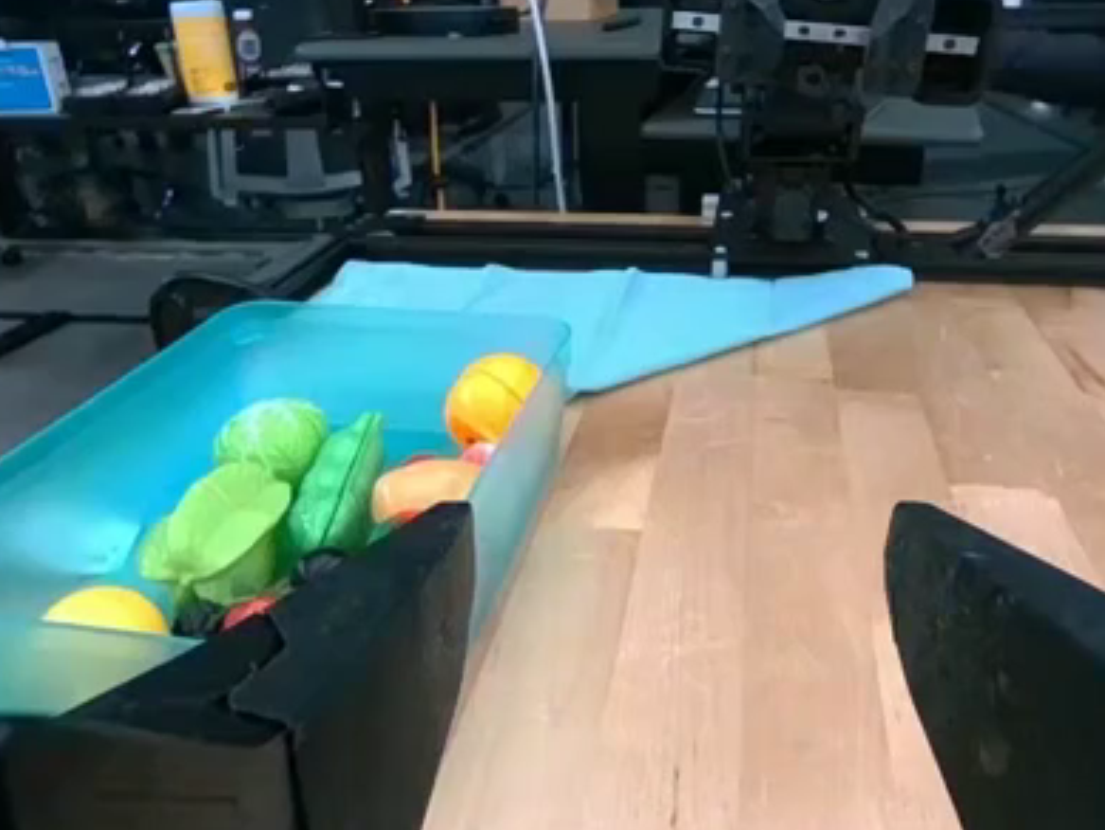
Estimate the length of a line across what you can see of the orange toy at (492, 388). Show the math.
Physical size ≈ 4.7 cm
Edges: (458, 440), (513, 357)
Apparent size = √((513 - 458)² + (440 - 357)²) = 100 px
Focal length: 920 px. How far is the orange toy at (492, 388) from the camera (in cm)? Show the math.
Depth = focal length × physical size / apparent size = 920 × 4.7 / 100 = 43.2 cm
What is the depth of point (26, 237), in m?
3.616
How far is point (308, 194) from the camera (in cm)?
286.2
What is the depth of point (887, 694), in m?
0.314
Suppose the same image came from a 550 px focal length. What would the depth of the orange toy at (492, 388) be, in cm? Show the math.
Depth = focal length × physical size / apparent size = 550 × 4.7 / 100 = 25.9 cm
